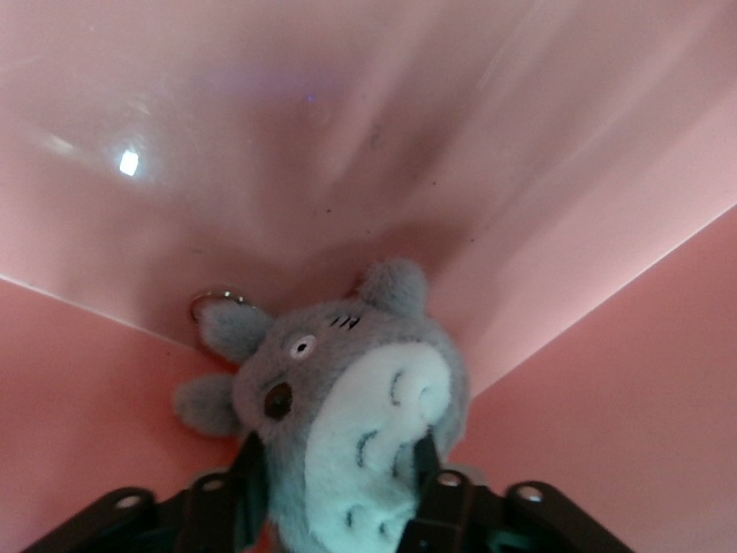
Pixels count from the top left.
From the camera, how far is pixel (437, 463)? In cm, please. I'd estimate 13 cm.
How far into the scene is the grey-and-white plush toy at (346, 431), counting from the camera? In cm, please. I'd estimate 13 cm.
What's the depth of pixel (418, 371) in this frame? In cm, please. It's 14 cm away.
